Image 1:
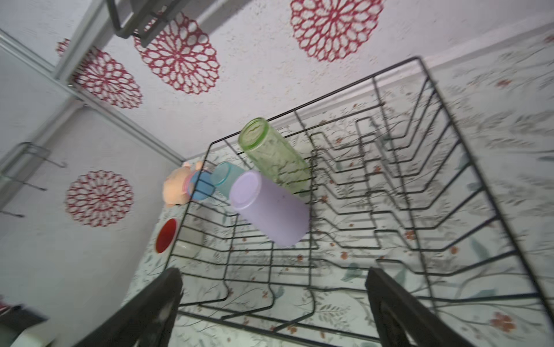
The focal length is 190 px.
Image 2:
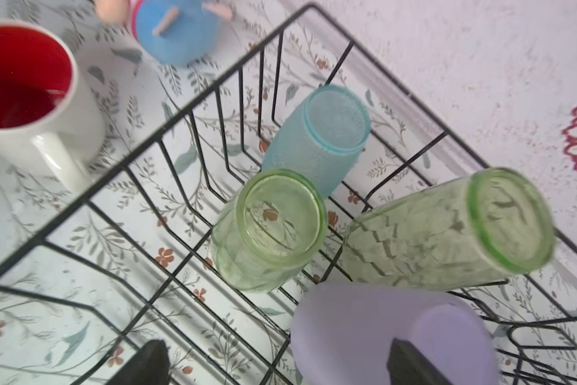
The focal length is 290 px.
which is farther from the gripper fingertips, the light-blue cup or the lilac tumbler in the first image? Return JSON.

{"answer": "light-blue cup"}

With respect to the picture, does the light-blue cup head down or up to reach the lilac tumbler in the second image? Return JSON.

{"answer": "down"}

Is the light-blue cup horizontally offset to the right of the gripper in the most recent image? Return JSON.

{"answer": true}

